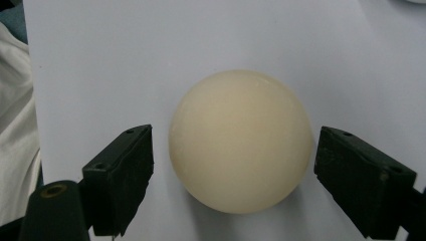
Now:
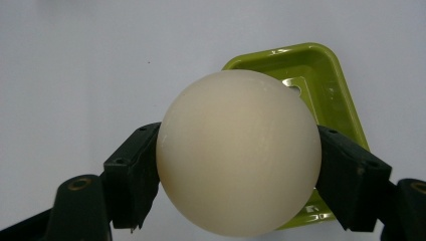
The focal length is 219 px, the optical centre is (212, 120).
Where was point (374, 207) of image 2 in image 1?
on the gripper
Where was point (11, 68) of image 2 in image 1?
out of view
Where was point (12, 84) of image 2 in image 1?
out of view
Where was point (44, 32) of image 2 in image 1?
out of view
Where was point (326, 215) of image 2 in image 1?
out of view
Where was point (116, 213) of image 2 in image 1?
on the gripper
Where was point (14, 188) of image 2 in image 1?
[82, 32]
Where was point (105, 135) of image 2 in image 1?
out of view
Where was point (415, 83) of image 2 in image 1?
out of view
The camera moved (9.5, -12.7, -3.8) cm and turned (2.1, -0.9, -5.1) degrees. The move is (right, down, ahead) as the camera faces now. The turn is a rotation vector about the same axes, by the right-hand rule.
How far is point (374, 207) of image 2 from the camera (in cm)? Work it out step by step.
Same point in image 1: it moves with the camera, so can't triangulate
Estimated depth: about 6.6 cm
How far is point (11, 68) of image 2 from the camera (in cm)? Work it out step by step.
Same point in image 1: out of view, so can't triangulate
Estimated depth: about 22.8 cm
